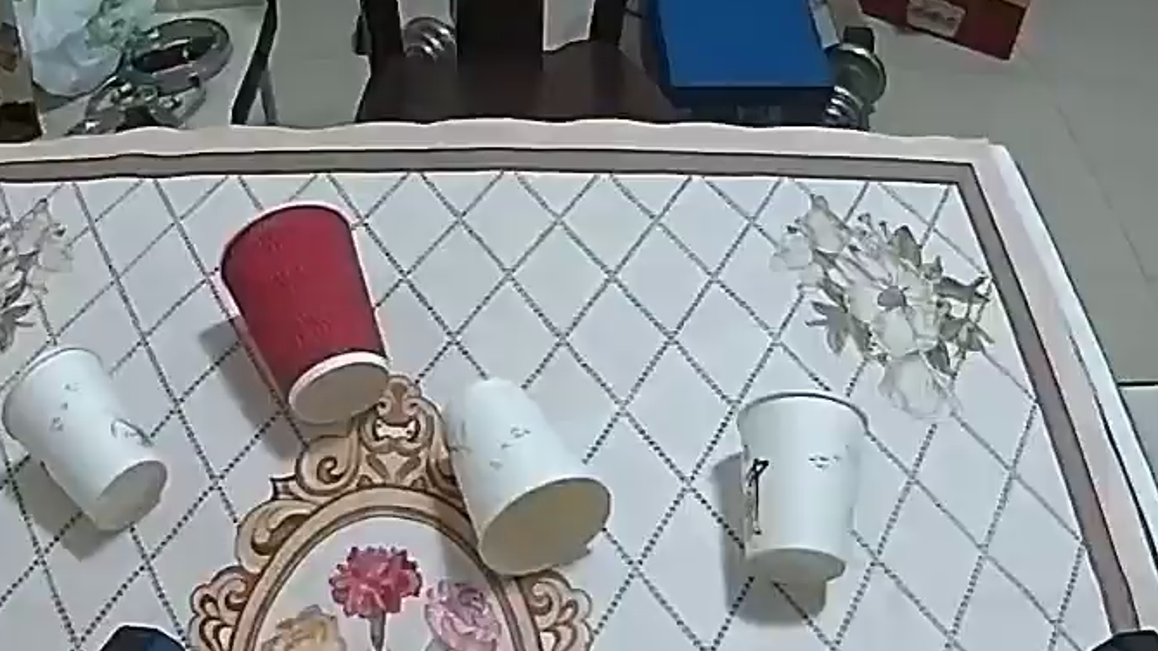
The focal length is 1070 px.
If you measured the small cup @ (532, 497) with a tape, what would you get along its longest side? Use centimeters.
10.0 centimetres
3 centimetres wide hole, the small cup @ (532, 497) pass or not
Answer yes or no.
no
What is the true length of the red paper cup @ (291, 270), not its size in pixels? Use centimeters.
13.0 centimetres
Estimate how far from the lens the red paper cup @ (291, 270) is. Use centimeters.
59.2 centimetres
